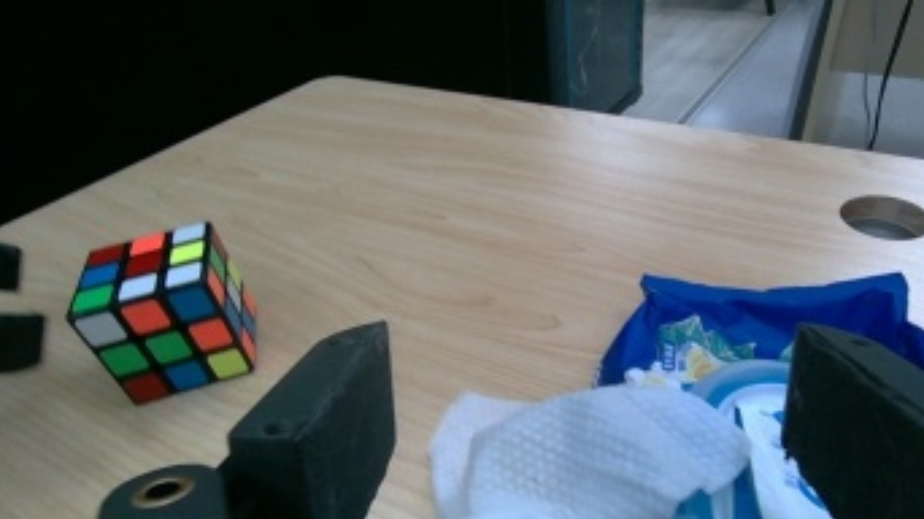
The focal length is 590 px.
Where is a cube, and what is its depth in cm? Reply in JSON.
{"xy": [163, 309], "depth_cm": 25.2}
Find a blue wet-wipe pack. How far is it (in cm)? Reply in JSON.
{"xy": [701, 328], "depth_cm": 24.3}
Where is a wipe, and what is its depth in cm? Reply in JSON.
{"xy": [568, 471], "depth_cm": 18.3}
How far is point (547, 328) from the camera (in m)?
0.29
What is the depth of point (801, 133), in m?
1.53
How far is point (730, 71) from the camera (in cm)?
220.5
